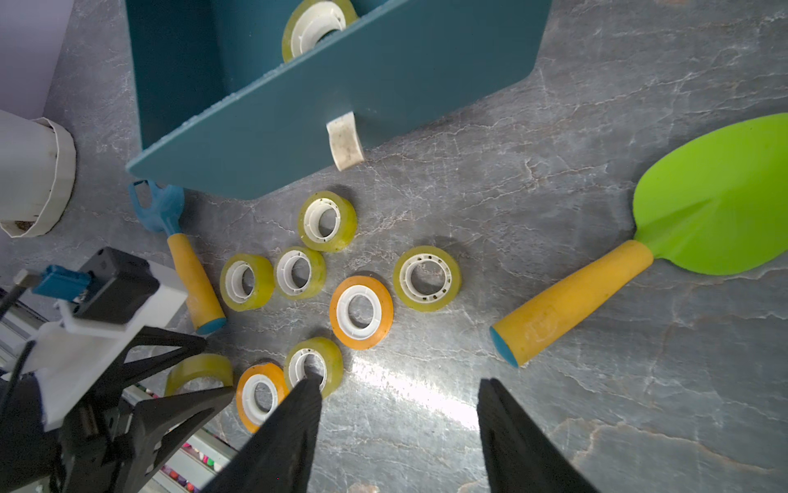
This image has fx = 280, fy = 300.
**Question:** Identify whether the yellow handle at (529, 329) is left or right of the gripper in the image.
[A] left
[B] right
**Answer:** [B] right

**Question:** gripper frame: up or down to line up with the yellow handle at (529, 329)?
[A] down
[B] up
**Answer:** [A] down

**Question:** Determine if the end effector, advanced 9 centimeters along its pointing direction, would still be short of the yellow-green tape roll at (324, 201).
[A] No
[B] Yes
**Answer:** [B] Yes

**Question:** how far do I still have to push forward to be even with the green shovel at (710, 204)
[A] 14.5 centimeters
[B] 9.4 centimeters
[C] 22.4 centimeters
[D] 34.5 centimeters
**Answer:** [B] 9.4 centimeters

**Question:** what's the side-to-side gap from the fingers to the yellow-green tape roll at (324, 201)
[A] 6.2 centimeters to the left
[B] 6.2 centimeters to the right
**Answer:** [A] 6.2 centimeters to the left

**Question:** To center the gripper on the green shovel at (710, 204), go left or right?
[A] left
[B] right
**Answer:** [B] right

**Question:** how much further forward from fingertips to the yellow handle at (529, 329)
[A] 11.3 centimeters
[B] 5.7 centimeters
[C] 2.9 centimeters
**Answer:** [B] 5.7 centimeters

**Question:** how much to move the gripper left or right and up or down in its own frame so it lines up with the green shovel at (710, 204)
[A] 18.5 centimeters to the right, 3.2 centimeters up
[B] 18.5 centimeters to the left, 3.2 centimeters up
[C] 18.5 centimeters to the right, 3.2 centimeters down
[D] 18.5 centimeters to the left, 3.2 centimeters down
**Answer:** [A] 18.5 centimeters to the right, 3.2 centimeters up

